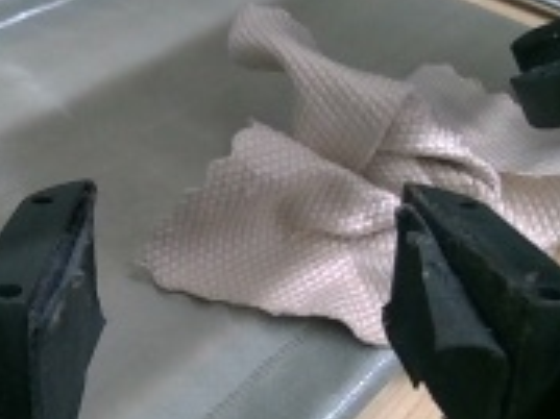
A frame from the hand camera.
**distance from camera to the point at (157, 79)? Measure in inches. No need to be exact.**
approximately 12 in

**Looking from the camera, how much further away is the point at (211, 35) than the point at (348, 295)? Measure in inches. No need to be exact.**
approximately 4 in

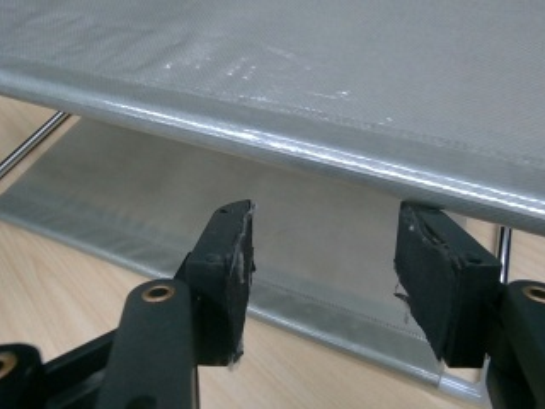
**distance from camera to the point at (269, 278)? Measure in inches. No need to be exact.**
approximately 11 in

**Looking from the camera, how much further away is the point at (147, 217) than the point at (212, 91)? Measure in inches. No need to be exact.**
approximately 6 in

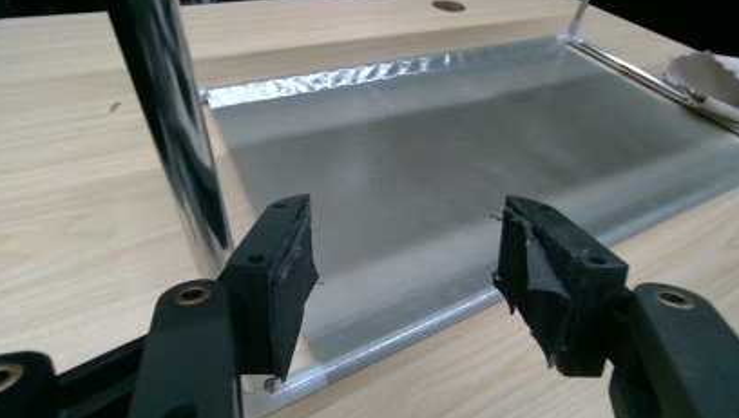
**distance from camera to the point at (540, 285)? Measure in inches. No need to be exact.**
approximately 3 in

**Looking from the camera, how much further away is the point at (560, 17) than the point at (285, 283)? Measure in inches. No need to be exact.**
approximately 20 in

